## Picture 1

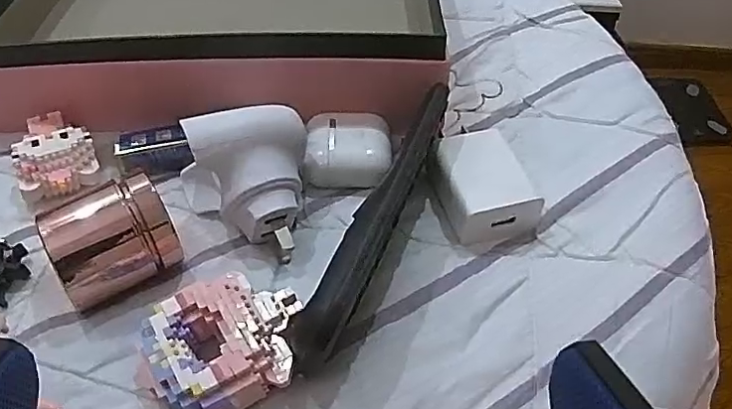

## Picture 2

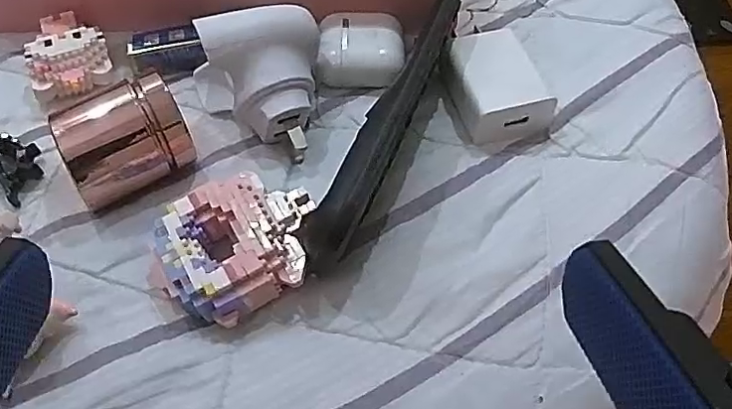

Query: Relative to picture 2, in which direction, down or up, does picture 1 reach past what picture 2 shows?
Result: Up
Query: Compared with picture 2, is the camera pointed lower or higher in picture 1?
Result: Higher
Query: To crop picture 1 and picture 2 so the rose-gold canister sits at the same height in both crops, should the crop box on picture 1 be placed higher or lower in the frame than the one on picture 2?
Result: Lower
